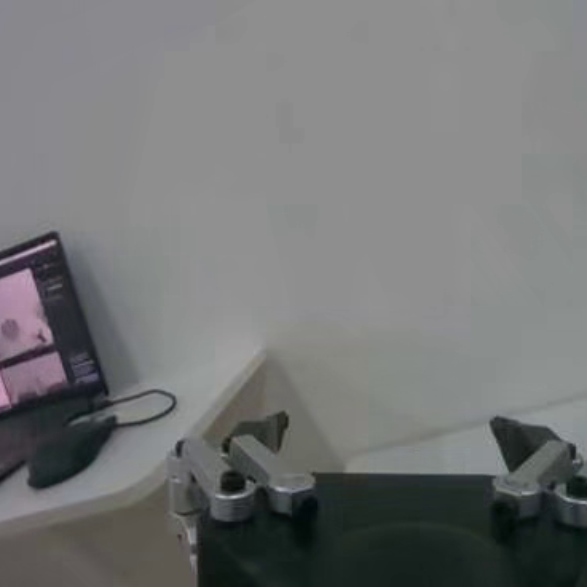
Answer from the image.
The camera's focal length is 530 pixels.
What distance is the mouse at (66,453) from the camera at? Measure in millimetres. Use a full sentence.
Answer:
The mouse at (66,453) has a depth from the camera of 528mm.
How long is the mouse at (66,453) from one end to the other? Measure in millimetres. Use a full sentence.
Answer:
Measured along its longest side, the mouse at (66,453) is about 102mm.
